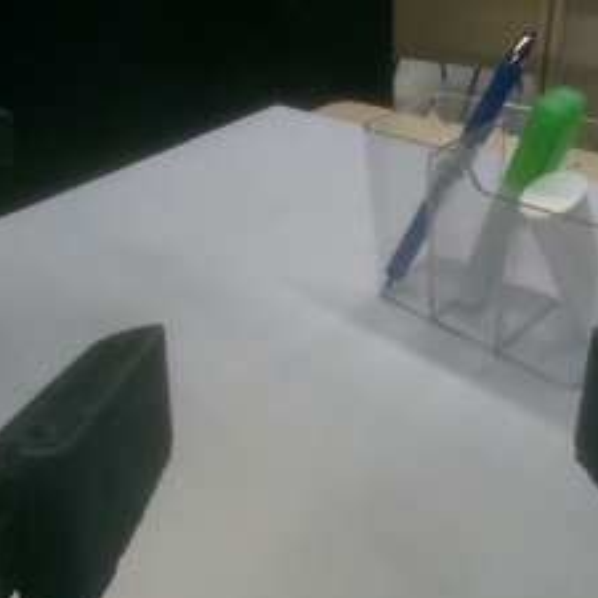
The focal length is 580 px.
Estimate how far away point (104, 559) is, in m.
0.070
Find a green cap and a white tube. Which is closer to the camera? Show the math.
Green cap: at (519, 187), depth ≈ 25.1 cm
White tube: at (570, 245), depth ≈ 22.4 cm
Depths: 22.4 < 25.1
Closer to the camera: white tube
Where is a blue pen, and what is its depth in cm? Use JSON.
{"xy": [455, 166], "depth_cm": 24.7}
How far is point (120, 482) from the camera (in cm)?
7.4
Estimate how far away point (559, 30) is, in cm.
154.2
